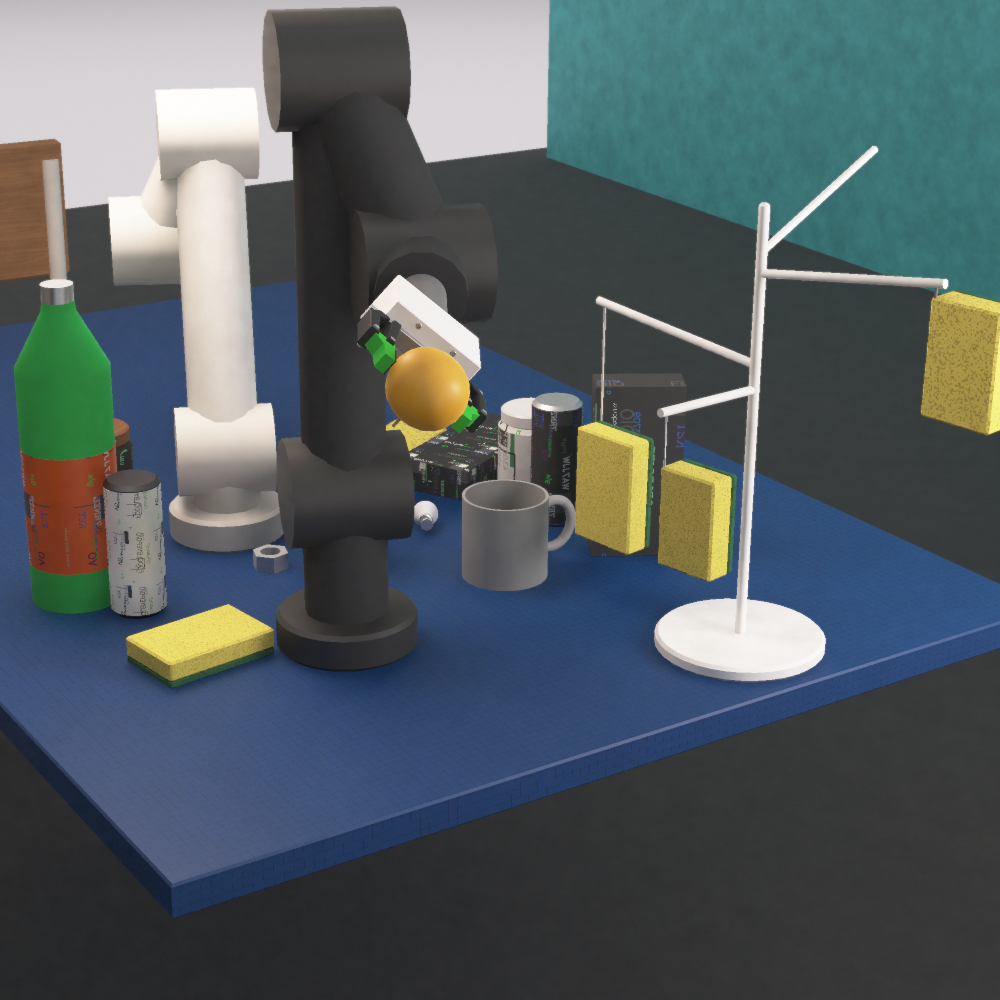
Point (998, 404) and the can at pixel (135, 543) are 79 cm apart.
The direct distance between the nut at pixel (270, 559) and point (784, 262) works out to 416 cm.
Depth comparison of point (710, 511) and point (733, 742): the farther is point (733, 742).
The range from the camera to the can at pixel (135, 543) is 191 cm.
